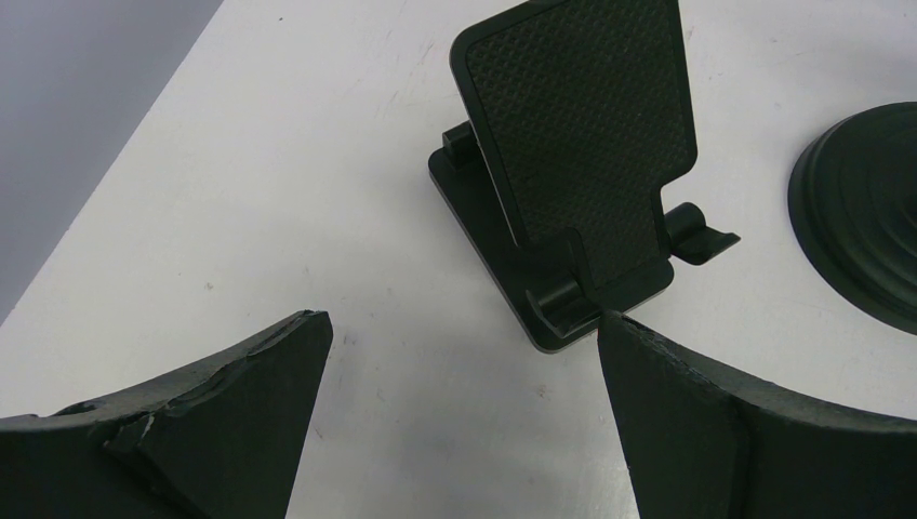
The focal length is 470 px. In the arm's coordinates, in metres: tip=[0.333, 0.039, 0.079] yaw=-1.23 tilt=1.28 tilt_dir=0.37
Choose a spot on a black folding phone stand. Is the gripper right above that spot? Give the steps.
Black folding phone stand: pixel (574, 141)
Where the gripper would land: (473, 364)
Gap right in the picture ≈ 0.037 m
Gap up in the picture ≈ 0.051 m
Picture right, in the arm's axes = (cos(yaw), sin(yaw)) = (cos(-1.23), sin(-1.23)) = (0.334, -0.942)
Picture up, in the arm's axes = (-sin(yaw), cos(yaw)) = (0.942, 0.334)
Move = gap right × picture right + gap up × picture up = 0.037 × (0.334, -0.942) + 0.051 × (0.942, 0.334) = (0.060, -0.018) m
Goal = tip + move = (0.333, 0.039) + (0.060, -0.018) = (0.393, 0.021) m
Length of the move = √(0.060² + (-0.018)²) = 0.063 m
Lined up (within 0.02 m)? 0.063 ≥ 0.02, so no
